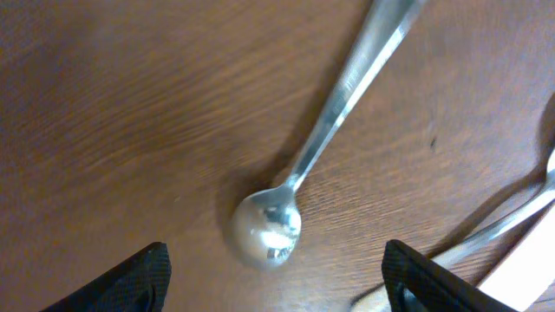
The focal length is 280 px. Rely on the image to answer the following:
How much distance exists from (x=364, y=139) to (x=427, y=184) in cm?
4.1

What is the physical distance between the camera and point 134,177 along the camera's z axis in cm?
19.0

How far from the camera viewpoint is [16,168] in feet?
0.699

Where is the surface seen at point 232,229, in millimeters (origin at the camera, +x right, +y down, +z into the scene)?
(-29, 46, 180)

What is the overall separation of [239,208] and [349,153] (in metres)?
0.071

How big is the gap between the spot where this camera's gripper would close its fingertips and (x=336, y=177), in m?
0.076

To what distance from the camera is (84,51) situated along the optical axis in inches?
7.10

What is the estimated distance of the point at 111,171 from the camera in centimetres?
19.3

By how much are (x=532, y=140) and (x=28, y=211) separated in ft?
1.098

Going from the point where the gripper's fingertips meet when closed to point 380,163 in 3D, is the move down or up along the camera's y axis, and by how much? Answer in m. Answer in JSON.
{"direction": "up", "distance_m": 0.030}

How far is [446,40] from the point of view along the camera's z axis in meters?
0.135

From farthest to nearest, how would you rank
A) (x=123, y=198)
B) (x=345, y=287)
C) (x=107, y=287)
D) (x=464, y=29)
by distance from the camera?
(x=123, y=198) > (x=345, y=287) > (x=464, y=29) > (x=107, y=287)

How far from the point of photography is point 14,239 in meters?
0.229

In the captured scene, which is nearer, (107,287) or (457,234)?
(107,287)

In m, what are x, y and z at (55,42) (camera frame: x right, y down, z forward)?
(-0.147, -0.075, 0.184)

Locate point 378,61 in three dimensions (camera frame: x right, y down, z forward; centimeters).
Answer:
(5.1, -4.9, 14.2)

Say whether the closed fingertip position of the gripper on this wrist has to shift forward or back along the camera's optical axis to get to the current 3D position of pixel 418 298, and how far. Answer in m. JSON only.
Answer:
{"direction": "back", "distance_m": 0.022}

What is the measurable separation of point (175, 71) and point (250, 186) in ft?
0.271

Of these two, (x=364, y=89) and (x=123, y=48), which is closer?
(x=364, y=89)

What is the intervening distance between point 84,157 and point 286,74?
15.4 centimetres

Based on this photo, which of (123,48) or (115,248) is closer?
(123,48)

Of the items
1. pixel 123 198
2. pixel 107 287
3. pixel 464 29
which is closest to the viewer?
pixel 107 287

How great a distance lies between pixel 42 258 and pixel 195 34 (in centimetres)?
22.0

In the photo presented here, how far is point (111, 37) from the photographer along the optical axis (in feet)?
0.572

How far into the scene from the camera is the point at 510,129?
0.136 meters

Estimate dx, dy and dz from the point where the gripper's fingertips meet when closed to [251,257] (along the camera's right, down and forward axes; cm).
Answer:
(-1.6, 3.0, 8.3)

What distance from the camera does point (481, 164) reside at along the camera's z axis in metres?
0.141
